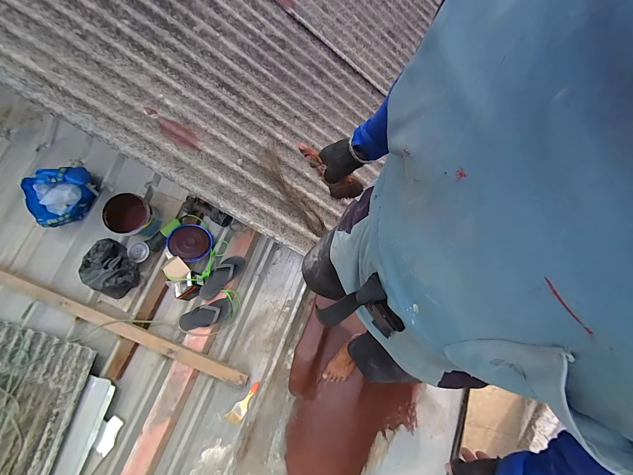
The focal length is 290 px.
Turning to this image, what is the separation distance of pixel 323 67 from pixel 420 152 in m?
1.421

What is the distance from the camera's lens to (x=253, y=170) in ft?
3.679

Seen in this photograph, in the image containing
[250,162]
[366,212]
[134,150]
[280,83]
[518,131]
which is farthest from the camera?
[280,83]

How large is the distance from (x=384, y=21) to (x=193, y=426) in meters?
2.387

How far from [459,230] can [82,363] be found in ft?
6.007

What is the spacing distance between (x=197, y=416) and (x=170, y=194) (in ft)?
3.923

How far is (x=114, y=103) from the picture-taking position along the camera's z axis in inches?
38.25

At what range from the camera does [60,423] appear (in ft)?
4.404

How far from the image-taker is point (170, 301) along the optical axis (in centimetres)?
149.6

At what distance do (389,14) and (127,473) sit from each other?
2693 millimetres

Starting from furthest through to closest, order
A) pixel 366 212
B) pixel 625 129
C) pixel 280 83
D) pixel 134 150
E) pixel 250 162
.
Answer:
pixel 280 83, pixel 250 162, pixel 134 150, pixel 366 212, pixel 625 129

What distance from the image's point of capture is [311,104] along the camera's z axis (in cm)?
131.7

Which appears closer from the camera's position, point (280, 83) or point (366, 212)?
point (366, 212)

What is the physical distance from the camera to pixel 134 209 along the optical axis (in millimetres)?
1496

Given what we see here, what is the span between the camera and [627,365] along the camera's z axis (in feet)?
0.446

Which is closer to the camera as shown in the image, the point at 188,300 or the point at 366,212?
the point at 366,212

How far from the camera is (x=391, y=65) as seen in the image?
1.634 meters

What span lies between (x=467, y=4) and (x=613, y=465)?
27.3cm

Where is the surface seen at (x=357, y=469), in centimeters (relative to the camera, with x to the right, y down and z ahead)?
(14.9, 82.9, 103.9)

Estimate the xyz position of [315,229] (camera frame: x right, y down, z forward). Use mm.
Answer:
(-2, -32, 1190)

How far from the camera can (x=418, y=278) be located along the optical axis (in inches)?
10.06

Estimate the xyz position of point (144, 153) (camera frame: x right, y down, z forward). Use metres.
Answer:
(-0.575, -0.280, 0.972)
